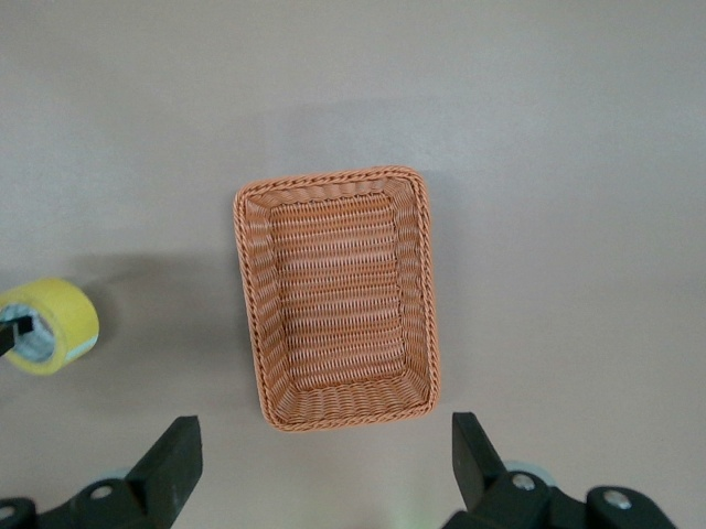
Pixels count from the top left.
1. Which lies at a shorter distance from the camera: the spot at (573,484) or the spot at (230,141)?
spot at (230,141)
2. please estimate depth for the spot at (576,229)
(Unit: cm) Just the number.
61.3
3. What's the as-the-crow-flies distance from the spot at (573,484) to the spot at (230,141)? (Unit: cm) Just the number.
74.5
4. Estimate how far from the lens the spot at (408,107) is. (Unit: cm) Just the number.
57.6
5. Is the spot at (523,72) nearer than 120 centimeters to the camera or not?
yes
